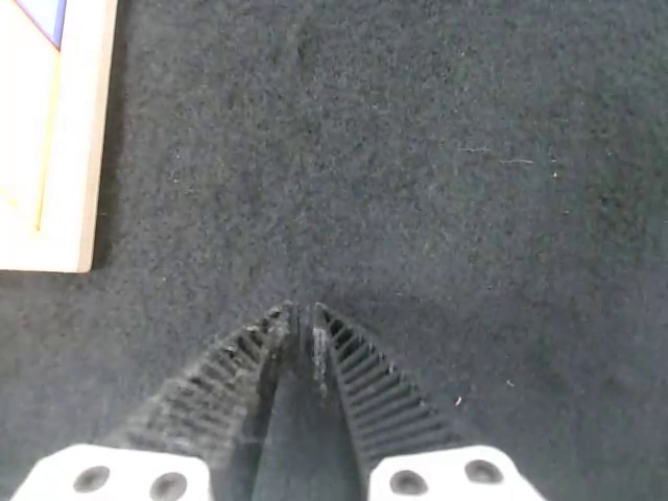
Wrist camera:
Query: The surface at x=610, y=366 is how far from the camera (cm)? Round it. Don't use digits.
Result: Fourteen centimetres
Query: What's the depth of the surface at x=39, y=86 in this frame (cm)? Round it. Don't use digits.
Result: Thirteen centimetres
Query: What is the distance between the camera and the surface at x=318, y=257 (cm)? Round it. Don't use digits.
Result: Thirteen centimetres
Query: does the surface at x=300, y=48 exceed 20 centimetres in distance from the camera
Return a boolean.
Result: False
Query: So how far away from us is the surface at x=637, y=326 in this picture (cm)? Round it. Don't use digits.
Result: Fourteen centimetres
